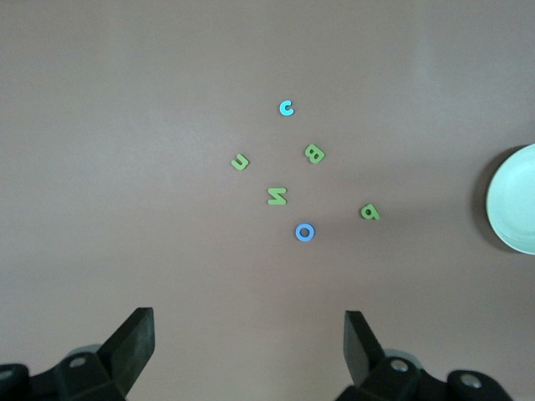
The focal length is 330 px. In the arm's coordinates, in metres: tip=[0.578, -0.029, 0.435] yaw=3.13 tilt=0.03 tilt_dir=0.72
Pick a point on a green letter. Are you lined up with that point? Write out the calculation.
Green letter: at (276, 192)
Going straight down, the gripper lands at: (269, 213)
Error right in the picture ≈ 0.013 m
Error up in the picture ≈ 0.037 m
Picture right, in the arm's axes = (cos(yaw), sin(yaw)) = (cos(3.13), sin(3.13)) = (-1.000, 0.012)
Picture up, in the arm's axes = (-sin(yaw), cos(yaw)) = (-0.012, -1.000)
Move = error right · picture right + error up · picture up = 0.013 · (-1.000, 0.012) + 0.037 · (-0.012, -1.000) = (-0.013, -0.037) m
Target = tip + move = (0.578, -0.029) + (-0.013, -0.037) = (0.565, -0.066) m
Distance to move = √((-0.013)² + (-0.037)²) = 0.039 m
Lined up (within 0.02 m)? 0.039 ≥ 0.02, so no
